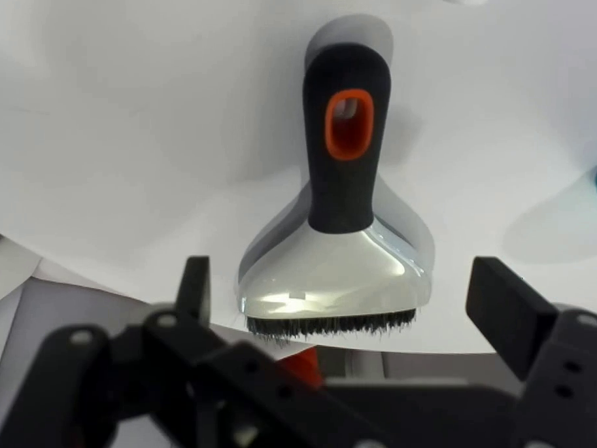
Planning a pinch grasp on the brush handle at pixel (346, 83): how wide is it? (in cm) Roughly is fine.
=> 3 cm, roughly.
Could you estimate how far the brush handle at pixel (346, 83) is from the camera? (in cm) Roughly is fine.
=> It's 19 cm away.
